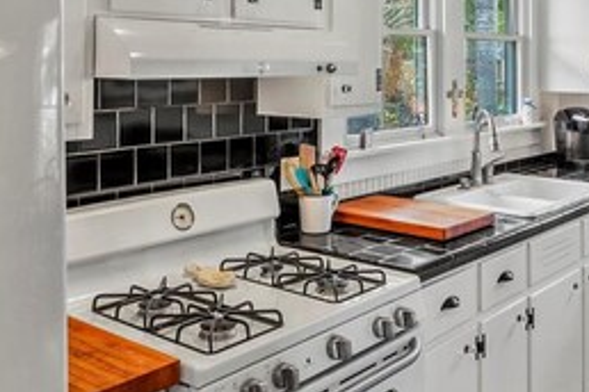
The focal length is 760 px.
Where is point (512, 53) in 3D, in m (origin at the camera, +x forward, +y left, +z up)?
(4.10, -1.22, 0.79)

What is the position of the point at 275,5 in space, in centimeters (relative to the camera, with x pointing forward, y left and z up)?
(233, 5, 59)

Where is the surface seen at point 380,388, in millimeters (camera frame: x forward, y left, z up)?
(1941, -225, -497)

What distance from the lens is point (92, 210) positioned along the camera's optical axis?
2066mm

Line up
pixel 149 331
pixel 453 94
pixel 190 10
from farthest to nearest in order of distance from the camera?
pixel 453 94 > pixel 190 10 > pixel 149 331

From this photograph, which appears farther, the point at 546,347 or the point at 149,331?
the point at 546,347

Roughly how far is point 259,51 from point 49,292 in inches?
44.8

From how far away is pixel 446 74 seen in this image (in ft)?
11.2

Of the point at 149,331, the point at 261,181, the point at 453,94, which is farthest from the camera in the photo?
the point at 453,94

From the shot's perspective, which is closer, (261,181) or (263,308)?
(263,308)

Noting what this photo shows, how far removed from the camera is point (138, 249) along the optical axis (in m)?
2.16

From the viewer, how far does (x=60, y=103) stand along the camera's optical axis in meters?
1.16

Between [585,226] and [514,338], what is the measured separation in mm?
753

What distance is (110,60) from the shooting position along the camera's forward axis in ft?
6.05

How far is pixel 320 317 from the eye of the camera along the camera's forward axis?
178cm

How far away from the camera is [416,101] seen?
3.42 metres

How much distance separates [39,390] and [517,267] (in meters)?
1.91

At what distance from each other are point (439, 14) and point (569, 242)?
1.17 metres

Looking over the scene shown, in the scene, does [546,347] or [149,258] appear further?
[546,347]

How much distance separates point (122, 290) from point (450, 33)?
80.0 inches

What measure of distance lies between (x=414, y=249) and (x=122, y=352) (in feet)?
3.52

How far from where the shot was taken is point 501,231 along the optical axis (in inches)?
103

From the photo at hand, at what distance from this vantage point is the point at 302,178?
264 centimetres
